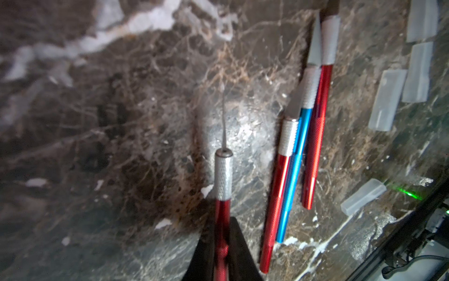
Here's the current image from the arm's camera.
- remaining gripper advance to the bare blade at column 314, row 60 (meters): 0.03
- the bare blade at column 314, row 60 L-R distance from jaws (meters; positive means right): 0.05
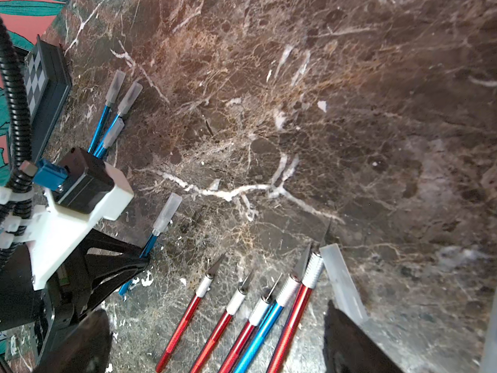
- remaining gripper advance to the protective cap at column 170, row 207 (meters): 0.14
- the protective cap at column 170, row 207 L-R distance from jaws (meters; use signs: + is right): -0.04
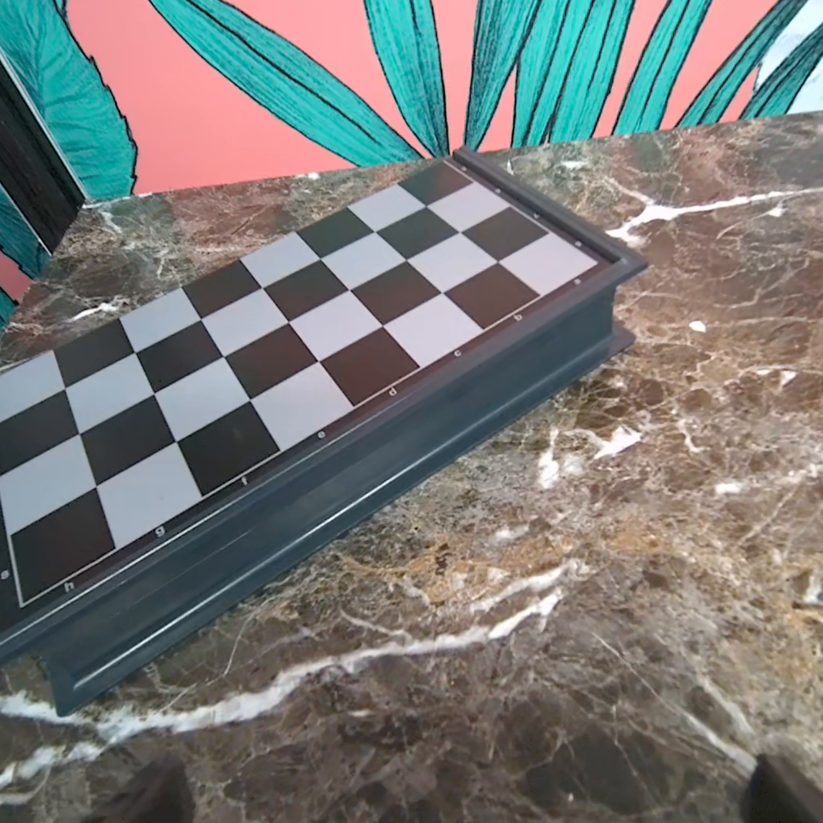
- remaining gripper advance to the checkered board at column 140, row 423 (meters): 0.13
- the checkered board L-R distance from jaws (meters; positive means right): -0.12
